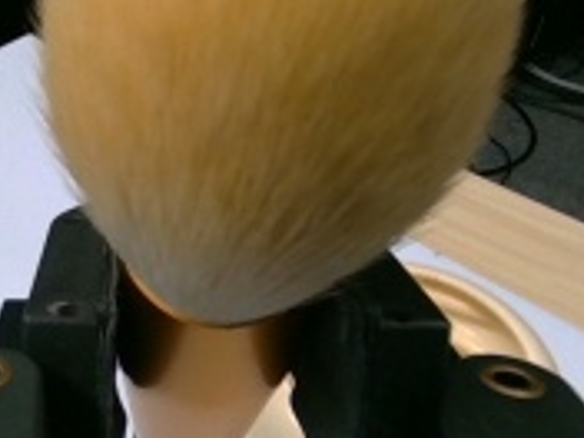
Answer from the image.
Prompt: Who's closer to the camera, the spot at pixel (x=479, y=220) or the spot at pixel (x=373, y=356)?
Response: spot at pixel (x=373, y=356)

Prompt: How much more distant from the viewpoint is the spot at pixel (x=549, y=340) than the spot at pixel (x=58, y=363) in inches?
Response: 11.9

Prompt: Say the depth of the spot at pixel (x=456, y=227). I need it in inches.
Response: 17.9

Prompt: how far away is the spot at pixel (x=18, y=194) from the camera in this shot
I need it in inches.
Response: 17.5

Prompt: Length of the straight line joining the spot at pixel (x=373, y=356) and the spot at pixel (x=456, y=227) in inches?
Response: 15.2

